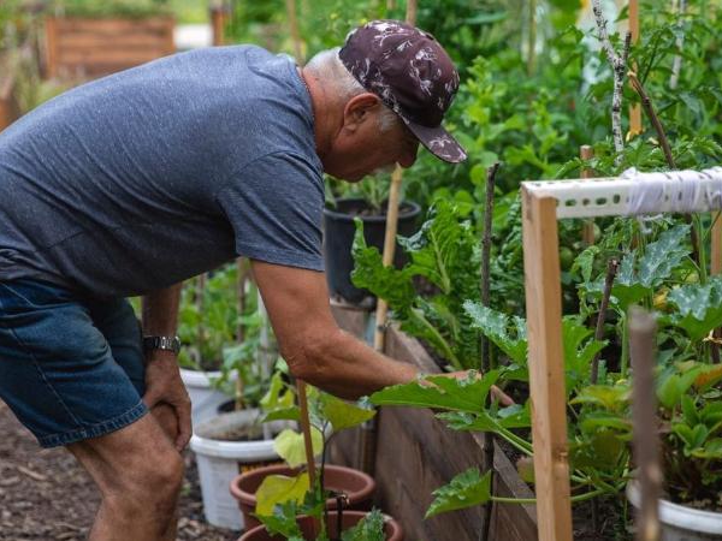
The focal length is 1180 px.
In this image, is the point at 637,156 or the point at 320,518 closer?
the point at 637,156

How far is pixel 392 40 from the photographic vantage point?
241 centimetres

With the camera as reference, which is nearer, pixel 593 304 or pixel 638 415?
pixel 638 415

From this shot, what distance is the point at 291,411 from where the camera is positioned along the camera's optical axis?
2921mm

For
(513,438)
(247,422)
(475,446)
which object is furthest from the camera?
(247,422)

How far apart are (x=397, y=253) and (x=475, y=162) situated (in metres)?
0.37

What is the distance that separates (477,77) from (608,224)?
92cm

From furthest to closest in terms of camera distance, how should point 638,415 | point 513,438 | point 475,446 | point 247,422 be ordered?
point 247,422
point 475,446
point 513,438
point 638,415

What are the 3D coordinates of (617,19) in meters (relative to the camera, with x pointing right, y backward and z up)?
(0.66, -3.01, 0.64)

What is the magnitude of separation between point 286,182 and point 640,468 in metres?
1.26

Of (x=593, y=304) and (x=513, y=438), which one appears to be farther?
(x=593, y=304)

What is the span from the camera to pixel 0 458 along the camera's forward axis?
430 cm

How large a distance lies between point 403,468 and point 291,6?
165 centimetres

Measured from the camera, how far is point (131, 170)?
2400 mm

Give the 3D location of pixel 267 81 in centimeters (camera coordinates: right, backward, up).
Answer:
(-19, -238, 38)

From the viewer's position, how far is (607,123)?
330 cm

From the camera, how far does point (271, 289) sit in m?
2.27

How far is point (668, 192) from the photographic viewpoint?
67.6 inches

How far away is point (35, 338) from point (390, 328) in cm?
130

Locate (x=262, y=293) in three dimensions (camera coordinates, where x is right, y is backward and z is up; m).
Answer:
(-0.19, -2.28, -0.05)

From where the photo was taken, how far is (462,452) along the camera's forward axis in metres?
2.67

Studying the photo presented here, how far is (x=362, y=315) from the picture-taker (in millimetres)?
3750

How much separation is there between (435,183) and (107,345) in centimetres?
164
